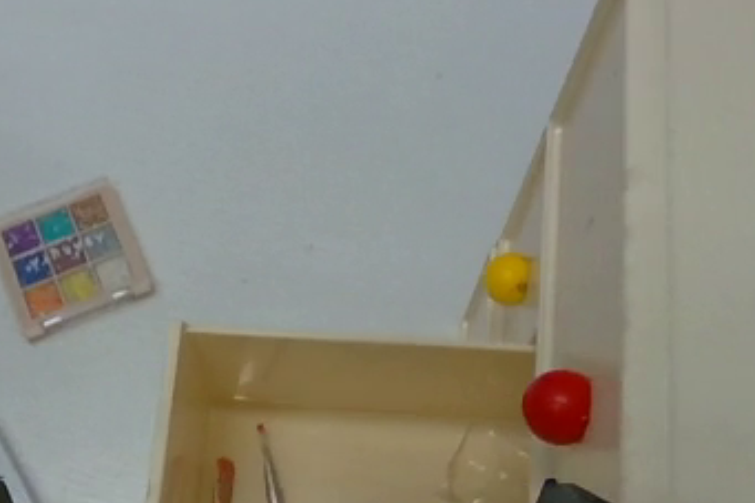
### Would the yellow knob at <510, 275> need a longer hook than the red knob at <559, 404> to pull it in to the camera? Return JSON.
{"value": "yes"}

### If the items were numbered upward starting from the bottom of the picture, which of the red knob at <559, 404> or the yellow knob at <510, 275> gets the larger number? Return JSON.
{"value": "the yellow knob"}

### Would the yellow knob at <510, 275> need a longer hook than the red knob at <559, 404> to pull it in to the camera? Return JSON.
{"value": "yes"}

